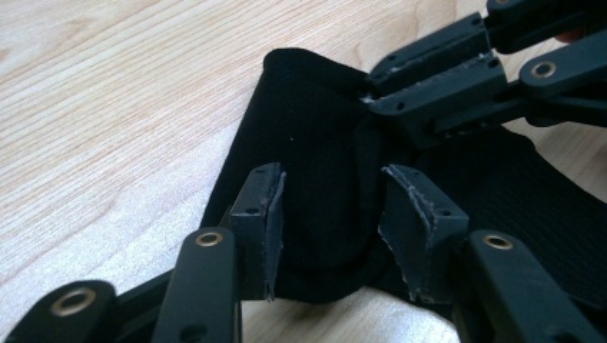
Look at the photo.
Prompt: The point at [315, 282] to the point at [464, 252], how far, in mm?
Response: around 44 millimeters

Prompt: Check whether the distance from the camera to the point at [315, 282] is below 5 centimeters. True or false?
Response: false

